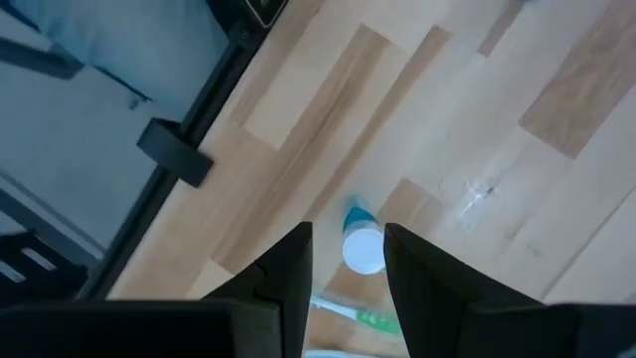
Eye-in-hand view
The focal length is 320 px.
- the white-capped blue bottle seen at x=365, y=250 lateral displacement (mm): right: 11
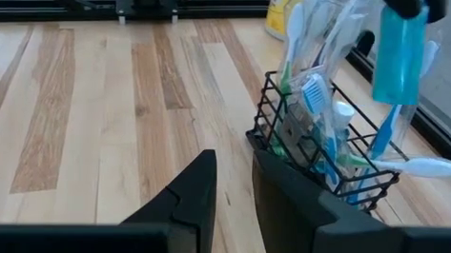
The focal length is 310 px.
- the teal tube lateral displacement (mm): right: 117
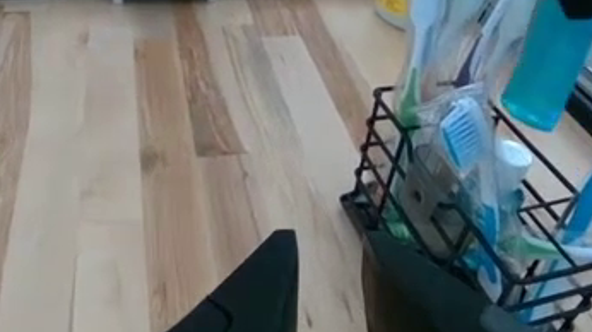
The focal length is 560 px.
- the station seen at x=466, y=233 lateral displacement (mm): right: 84
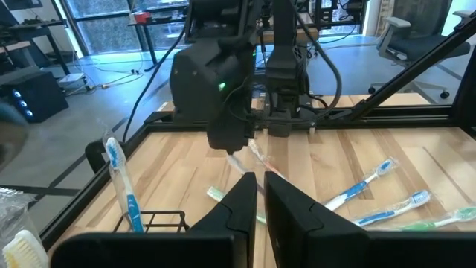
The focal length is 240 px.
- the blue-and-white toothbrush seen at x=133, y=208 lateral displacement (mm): left: 126
